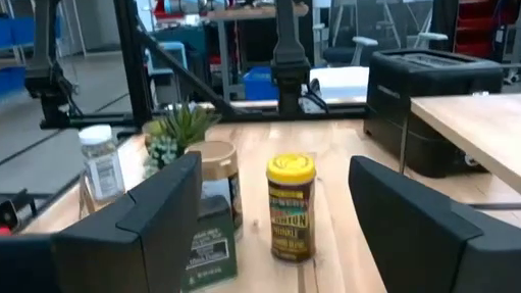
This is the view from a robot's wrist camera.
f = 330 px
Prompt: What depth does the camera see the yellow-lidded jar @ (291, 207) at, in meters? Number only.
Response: 0.327

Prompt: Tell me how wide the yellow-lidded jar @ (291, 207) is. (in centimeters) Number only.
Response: 4.4

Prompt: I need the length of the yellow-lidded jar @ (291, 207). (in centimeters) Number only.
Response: 11.2

